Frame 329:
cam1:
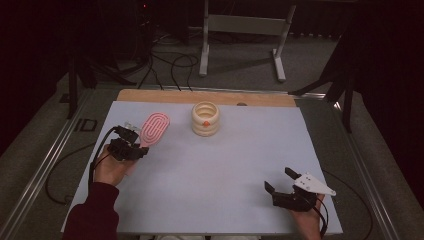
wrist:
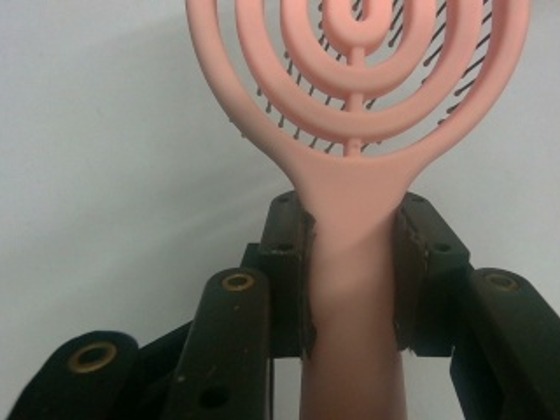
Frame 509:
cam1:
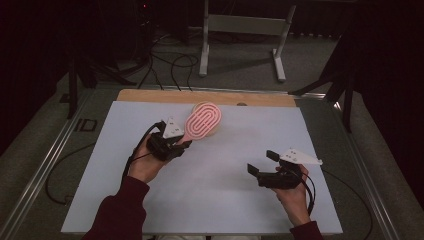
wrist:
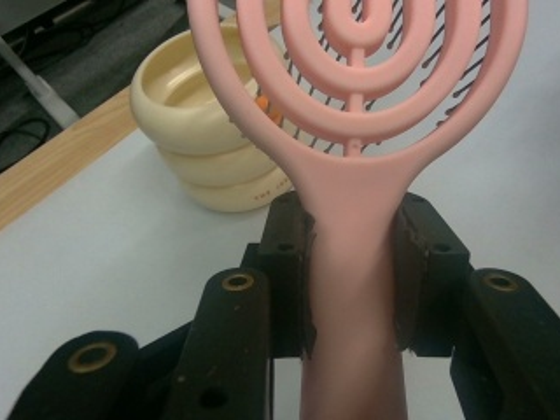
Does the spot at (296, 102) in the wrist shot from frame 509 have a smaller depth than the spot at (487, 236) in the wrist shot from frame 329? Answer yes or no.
Yes
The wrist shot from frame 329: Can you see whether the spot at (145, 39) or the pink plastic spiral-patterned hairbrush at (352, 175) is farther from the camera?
The spot at (145, 39)
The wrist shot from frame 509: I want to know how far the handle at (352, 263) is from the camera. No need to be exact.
3 inches
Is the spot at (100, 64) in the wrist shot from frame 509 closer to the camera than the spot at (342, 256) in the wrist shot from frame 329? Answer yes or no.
No
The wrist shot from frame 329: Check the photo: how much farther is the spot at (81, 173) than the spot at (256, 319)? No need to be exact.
5 inches
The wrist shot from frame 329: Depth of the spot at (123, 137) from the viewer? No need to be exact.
8 inches
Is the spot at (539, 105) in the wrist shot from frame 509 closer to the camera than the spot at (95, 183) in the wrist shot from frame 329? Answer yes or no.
No
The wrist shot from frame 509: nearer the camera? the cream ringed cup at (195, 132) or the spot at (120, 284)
The cream ringed cup at (195, 132)
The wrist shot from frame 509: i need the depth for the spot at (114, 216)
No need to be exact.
12 inches
